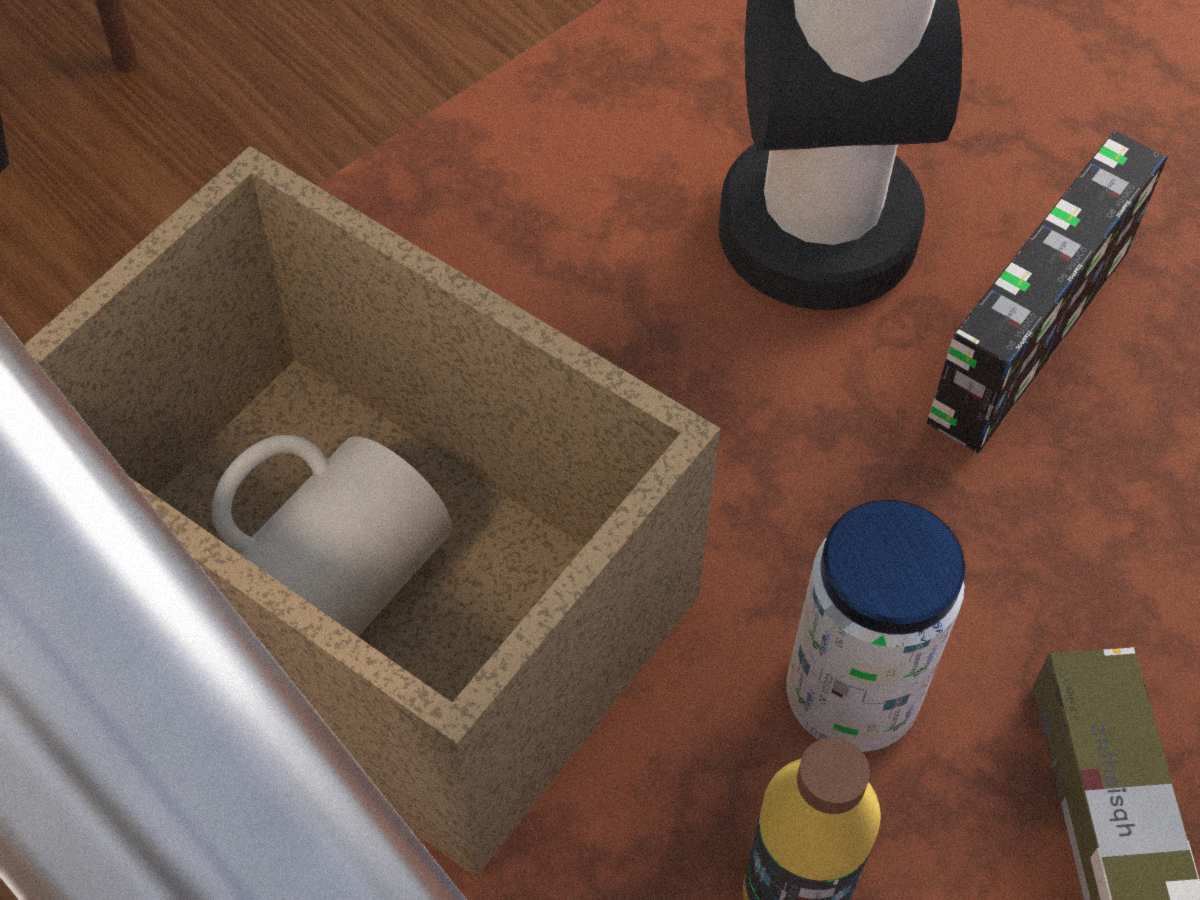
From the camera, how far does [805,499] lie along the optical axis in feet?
3.314

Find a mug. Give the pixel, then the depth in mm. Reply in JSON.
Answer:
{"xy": [340, 526], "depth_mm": 905}

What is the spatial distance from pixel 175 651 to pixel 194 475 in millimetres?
678

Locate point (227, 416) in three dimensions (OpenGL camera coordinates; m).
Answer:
(-0.218, 0.020, -1.024)

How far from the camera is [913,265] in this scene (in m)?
1.104

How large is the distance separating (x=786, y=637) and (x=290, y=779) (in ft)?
2.073

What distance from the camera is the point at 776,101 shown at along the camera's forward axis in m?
0.948

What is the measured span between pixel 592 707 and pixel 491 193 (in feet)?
1.252

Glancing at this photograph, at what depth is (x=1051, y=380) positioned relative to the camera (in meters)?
1.058

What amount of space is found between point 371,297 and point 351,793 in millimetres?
592

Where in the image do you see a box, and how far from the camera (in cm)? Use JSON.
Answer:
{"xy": [1044, 291], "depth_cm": 97.9}

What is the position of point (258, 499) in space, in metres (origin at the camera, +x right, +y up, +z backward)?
(-0.195, -0.028, -1.002)

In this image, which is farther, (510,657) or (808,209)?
(808,209)

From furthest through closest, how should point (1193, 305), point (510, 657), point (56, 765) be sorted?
point (1193, 305)
point (510, 657)
point (56, 765)

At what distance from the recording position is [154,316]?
0.909 metres

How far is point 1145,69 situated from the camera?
3.935 feet

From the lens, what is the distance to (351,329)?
3.200ft

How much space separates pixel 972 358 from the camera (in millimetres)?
968

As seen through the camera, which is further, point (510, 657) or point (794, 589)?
point (794, 589)
